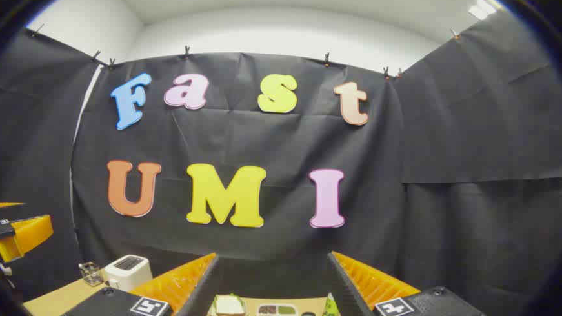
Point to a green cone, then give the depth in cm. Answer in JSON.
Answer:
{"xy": [330, 308], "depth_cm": 52.7}

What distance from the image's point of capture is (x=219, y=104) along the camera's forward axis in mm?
1009

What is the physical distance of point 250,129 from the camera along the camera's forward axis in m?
0.99

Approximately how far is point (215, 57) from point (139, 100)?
1.707 ft

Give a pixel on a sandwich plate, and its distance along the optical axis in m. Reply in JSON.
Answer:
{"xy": [230, 306], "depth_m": 0.573}

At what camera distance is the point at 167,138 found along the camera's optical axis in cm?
92.6

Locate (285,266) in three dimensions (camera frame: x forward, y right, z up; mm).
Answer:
(857, 27, -574)

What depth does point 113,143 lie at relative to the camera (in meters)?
0.79

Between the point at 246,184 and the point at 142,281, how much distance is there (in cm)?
69.1

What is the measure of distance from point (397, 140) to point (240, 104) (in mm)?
877

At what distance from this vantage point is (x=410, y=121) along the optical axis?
1.00 meters

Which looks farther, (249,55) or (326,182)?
(249,55)

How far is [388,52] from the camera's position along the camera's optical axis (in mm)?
1286

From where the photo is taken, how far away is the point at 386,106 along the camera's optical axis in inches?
43.23

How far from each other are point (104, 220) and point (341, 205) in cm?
118.9

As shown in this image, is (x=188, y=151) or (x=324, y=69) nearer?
(x=188, y=151)

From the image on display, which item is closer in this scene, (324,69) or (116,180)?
(116,180)

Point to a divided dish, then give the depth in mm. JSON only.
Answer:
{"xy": [277, 313], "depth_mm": 575}

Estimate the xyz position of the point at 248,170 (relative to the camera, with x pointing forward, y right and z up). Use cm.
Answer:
(94.9, -15.1, -6.5)

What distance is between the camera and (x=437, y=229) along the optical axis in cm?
70.1
